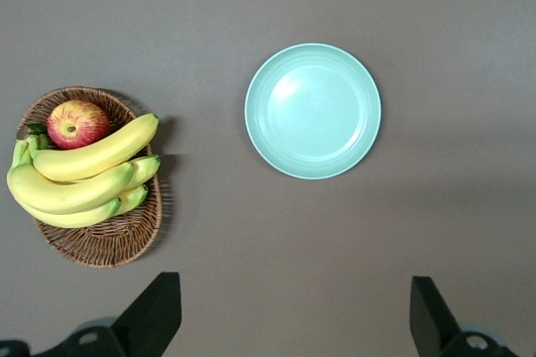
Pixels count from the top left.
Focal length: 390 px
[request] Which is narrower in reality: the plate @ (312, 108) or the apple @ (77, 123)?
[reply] The apple
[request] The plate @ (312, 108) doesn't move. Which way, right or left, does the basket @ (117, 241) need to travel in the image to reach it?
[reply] Right
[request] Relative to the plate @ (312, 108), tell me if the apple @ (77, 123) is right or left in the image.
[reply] Left
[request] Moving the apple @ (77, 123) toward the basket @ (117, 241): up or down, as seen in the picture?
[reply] Down
